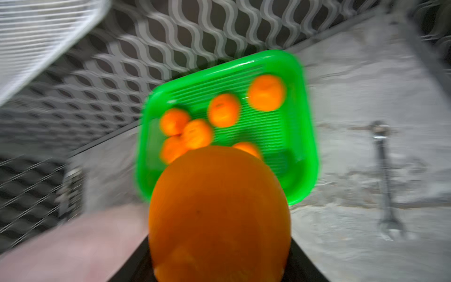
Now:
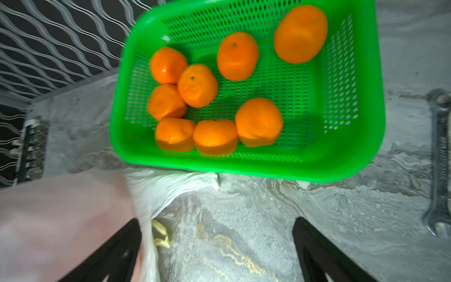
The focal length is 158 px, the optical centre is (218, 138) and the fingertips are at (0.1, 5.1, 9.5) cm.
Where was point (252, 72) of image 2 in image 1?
[237, 120]
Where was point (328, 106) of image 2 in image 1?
[293, 141]
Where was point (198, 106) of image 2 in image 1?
[198, 150]
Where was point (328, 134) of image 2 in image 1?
[296, 163]
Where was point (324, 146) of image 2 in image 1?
[292, 175]
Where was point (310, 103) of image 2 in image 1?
[284, 139]
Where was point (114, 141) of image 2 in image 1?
[137, 182]
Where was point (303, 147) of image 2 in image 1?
[281, 176]
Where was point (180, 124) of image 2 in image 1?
[185, 167]
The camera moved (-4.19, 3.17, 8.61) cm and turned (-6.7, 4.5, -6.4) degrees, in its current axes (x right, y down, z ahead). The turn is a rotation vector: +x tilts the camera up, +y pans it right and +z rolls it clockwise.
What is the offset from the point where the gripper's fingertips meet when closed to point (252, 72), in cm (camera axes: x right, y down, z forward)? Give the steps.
Match in image 1: (237, 120)
Lens distortion: small, but non-square pixels can throw off triangulation
Estimated depth ≈ 29.2 cm
Right of the camera ≈ 6.2 cm
Down from the camera ≈ -11.2 cm
Offset = (right, down, depth) - fingertips = (6.2, -11.2, 29.2) - (0.1, 5.1, 9.5) = (6.1, -16.3, 19.7) cm
Is that point where the fingertips would close? no
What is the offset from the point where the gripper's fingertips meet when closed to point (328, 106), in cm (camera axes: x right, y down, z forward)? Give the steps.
Match in image 1: (293, 141)
Lens distortion: small
Without the rotation = (293, 141) rotated by (6.7, -4.5, 6.4) degrees = (279, 130)
Parallax in x = 279 - 328 = -49 px
Pixels from centre = 279 - 218 = 61 px
Depth = (focal length · move right - pixels from centre · move ahead) / parallax = (158 · (-4.19) - 61 · 8.61) / (-49) = (-662.02 - 525.21) / (-49) = -1187.23 / (-49) = 24.2 cm
Right of the camera ≈ 16.9 cm
Down from the camera ≈ -4.6 cm
Offset = (right, down, depth) - fingertips = (16.9, -4.6, 24.2) - (0.1, 5.1, 9.5) = (16.8, -9.7, 14.7) cm
Is that point where the fingertips would close? no
